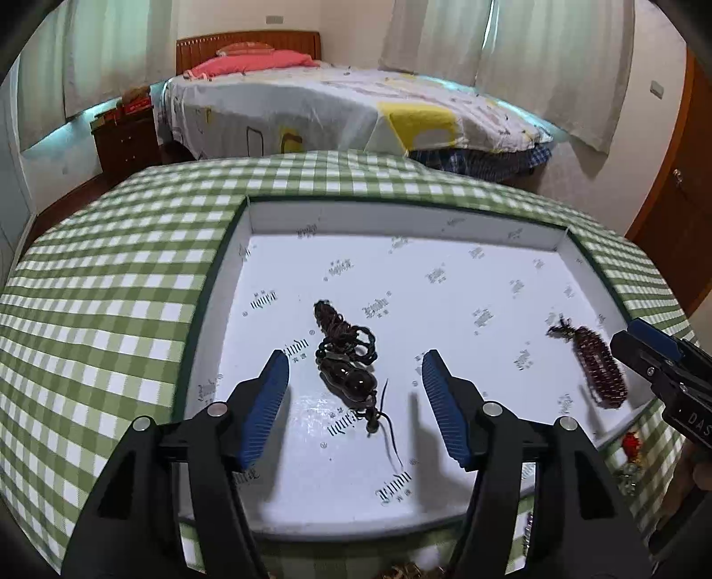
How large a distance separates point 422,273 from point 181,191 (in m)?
0.274

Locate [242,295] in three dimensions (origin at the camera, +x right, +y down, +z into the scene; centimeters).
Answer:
(-7.5, 0.5, 17.0)

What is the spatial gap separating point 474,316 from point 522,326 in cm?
4.3

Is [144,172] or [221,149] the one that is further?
[221,149]

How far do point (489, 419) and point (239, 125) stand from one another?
0.850 m

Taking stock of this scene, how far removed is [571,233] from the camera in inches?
9.11

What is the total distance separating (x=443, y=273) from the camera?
0.674 ft

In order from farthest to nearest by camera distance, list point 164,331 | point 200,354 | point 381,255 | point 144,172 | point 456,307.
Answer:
point 144,172 → point 381,255 → point 456,307 → point 164,331 → point 200,354

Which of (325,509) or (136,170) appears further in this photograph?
(136,170)

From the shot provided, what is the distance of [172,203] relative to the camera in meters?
0.240

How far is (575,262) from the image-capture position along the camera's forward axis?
22.7cm

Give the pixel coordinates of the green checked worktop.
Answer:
(111,276)

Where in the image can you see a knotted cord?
(349, 356)

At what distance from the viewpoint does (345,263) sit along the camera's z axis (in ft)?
0.657

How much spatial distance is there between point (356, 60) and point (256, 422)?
101.84 inches

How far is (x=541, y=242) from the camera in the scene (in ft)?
0.809

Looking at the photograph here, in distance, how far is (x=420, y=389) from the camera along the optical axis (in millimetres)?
140

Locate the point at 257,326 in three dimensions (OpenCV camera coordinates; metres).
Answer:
(-0.059, 0.023, 0.156)

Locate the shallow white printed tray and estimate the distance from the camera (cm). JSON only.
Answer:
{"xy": [401, 223], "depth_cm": 22.2}

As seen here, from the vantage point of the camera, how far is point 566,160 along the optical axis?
43.88 inches
